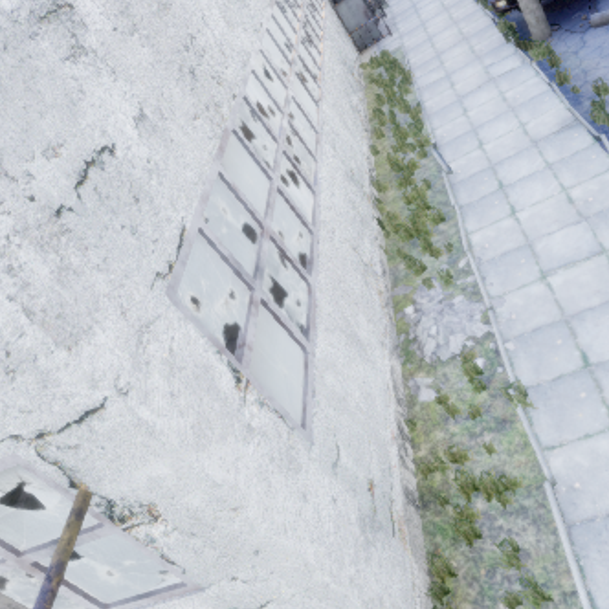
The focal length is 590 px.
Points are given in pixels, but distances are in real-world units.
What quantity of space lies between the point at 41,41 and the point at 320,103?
9440 mm

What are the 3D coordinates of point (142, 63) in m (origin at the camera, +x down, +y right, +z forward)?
(-2.88, -1.93, 6.58)

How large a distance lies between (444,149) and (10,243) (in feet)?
41.2

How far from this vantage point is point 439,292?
36.9ft

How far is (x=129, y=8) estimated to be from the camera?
6834 millimetres

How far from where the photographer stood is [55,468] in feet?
16.4

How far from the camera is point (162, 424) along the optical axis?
4.68 metres

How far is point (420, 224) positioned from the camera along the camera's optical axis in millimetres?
12459

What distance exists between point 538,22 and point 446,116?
3497mm

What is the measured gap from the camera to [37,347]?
4.08 meters

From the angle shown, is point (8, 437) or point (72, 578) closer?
point (8, 437)

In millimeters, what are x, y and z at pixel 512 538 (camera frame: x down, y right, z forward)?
(2661, 2429, 7428)

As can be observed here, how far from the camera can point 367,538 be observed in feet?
22.9

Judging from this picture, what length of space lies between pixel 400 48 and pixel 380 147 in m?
7.14

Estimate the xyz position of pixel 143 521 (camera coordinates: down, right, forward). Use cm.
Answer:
(185, -141, 547)

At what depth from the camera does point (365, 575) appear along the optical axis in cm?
661

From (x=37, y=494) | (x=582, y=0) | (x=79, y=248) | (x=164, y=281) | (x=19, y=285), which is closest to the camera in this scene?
(x=19, y=285)

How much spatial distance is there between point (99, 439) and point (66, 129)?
2.61 metres

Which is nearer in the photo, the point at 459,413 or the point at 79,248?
the point at 79,248

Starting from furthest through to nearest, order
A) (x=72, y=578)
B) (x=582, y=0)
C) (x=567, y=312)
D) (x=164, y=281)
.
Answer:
(x=582, y=0)
(x=567, y=312)
(x=72, y=578)
(x=164, y=281)

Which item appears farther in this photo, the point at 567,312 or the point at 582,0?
the point at 582,0

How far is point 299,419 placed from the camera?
691 cm

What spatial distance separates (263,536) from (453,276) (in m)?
7.14
